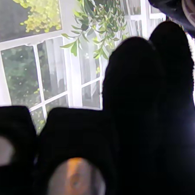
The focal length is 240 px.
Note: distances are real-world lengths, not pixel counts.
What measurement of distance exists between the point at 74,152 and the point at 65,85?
25.26 inches

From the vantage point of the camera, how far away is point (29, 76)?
59.7cm

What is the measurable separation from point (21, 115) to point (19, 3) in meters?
0.515

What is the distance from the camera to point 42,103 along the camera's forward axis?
2.144 feet

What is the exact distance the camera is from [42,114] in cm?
65.9

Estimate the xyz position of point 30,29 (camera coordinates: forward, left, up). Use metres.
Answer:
(0.564, 0.160, 0.164)

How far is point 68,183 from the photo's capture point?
0.233 feet

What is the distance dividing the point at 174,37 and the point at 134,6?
3.278 feet

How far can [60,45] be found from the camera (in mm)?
657

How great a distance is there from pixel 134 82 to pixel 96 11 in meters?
0.736

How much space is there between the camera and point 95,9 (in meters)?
0.772

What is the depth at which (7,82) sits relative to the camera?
0.550m

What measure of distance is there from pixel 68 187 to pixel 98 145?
15 millimetres

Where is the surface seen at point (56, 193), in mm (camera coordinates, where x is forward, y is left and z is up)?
(71, 12, -27)

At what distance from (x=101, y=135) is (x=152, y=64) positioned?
36 mm

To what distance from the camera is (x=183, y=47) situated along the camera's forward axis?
116mm

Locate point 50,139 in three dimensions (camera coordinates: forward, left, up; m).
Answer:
(0.079, 0.015, -0.013)

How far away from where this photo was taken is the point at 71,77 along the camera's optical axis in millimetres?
722
